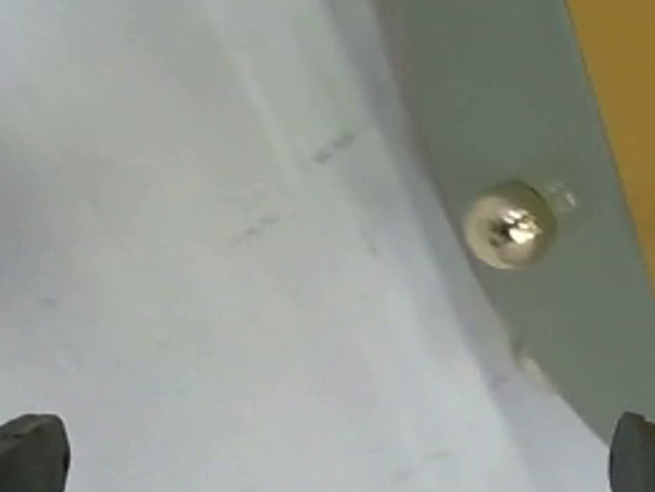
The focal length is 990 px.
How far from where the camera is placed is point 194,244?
10.96 inches

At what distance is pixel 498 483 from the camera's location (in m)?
0.348

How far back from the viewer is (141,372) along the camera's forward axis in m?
0.275

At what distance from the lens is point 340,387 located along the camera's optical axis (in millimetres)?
309

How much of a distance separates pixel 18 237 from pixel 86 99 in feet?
0.129

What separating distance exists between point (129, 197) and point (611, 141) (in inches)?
4.96

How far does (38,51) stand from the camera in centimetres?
25.1

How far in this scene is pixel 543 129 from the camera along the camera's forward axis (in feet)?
0.773

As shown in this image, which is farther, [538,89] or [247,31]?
[247,31]

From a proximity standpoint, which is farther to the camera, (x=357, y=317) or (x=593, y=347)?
(x=357, y=317)

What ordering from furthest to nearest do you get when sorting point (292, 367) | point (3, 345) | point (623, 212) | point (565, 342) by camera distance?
point (292, 367)
point (565, 342)
point (3, 345)
point (623, 212)

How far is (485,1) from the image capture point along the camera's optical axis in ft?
0.754

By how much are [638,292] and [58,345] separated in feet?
0.493

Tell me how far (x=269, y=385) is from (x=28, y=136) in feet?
0.327

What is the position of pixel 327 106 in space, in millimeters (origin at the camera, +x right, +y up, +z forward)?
(0, 40, 293)

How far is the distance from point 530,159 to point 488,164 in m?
0.017

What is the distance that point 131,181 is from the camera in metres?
0.267

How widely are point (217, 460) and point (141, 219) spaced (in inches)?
2.97

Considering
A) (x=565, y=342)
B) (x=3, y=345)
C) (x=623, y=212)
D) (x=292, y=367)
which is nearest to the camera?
(x=623, y=212)

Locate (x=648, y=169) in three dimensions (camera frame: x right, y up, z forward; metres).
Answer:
(0.070, 0.017, 0.214)

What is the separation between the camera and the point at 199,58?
0.892 ft

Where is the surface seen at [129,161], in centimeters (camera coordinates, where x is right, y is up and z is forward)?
(-5.2, 2.2, 26.6)
